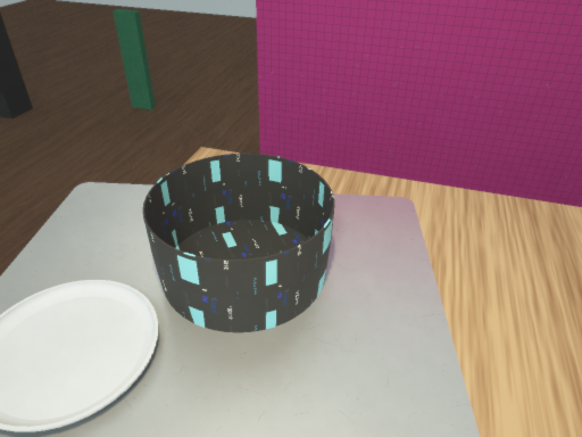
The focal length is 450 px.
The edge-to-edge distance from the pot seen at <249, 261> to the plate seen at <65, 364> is 0.6 inches.
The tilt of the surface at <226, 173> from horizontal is 89°.
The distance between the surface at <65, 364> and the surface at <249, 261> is 6.7 inches.
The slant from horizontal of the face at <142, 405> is 0°.
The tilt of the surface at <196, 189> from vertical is 1°.
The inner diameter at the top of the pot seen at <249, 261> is 6.5 inches.
